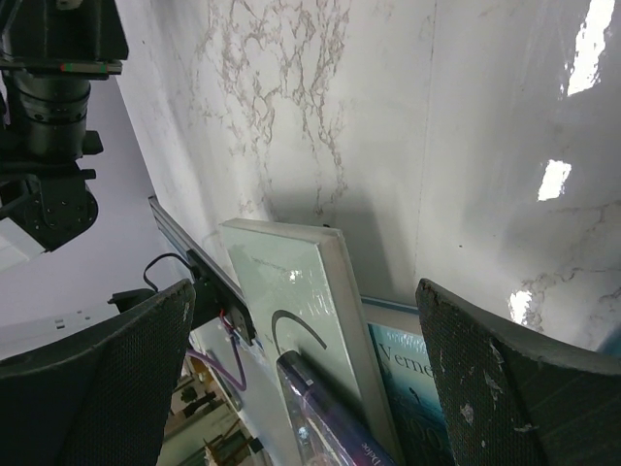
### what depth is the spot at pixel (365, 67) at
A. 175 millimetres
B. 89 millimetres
A

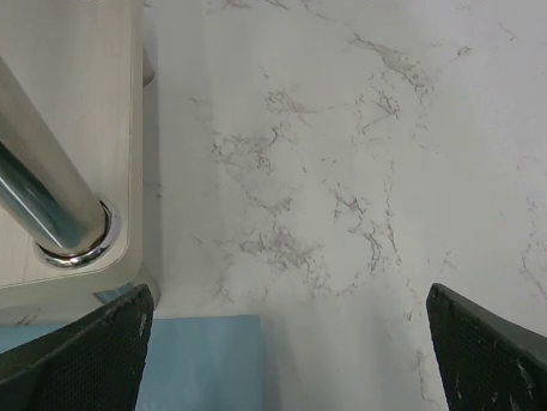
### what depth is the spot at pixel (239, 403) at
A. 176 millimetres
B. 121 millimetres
A

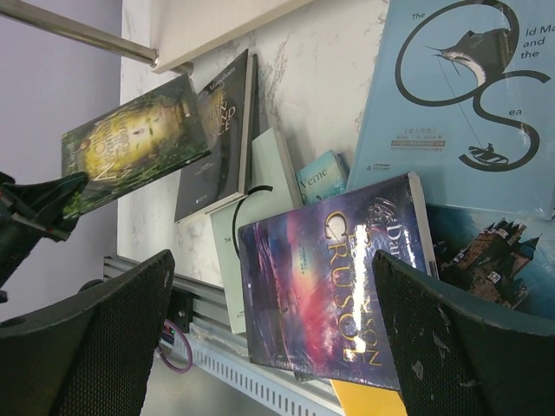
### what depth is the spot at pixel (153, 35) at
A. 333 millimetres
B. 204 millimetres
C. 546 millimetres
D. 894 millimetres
C

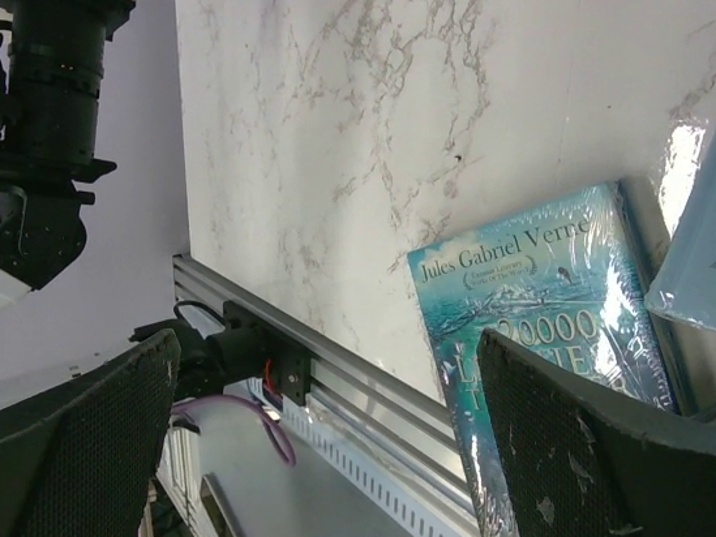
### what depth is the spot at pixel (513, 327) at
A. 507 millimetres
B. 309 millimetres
B

